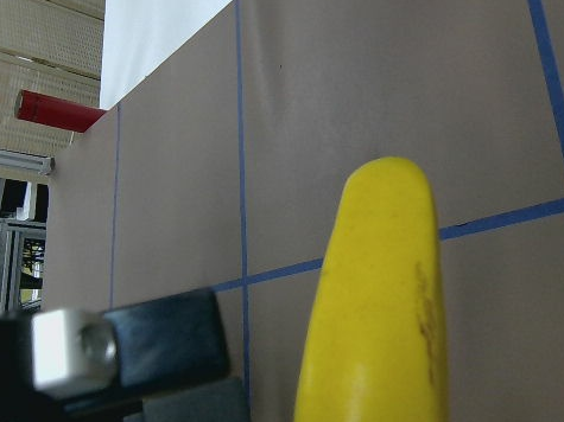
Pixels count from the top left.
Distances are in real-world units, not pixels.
As the crow flies, pixel x=517, y=90 to pixel x=172, y=277 is 55.4cm.
From the camera's viewpoint, the farther of pixel x=204, y=4 and pixel x=384, y=242 is pixel x=204, y=4.
The distance from the camera to pixel x=172, y=277 is 80.6cm.
The camera sees pixel x=549, y=277 at a depth of 37.5cm.
Relative to the camera, pixel x=323, y=394 sits at a depth of 12.4cm.
By my estimate, pixel x=168, y=184 is 85.8cm from the camera.
Relative to the camera, pixel x=517, y=90 sits at a depth of 41.0cm.
